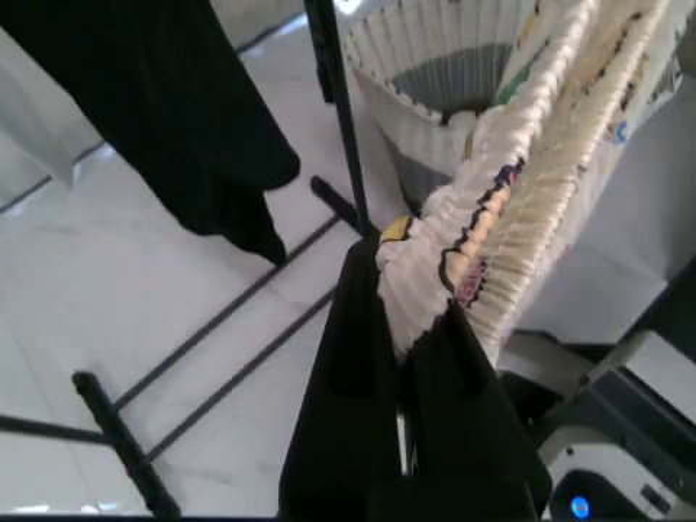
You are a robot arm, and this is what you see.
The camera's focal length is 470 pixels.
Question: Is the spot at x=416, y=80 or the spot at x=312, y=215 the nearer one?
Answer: spot at x=416, y=80

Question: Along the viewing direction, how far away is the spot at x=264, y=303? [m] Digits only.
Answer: 1.11

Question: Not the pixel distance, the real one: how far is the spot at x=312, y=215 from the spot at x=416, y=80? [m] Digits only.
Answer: 0.41

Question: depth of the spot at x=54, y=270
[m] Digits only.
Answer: 1.21

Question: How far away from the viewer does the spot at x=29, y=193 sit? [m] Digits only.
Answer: 1.32

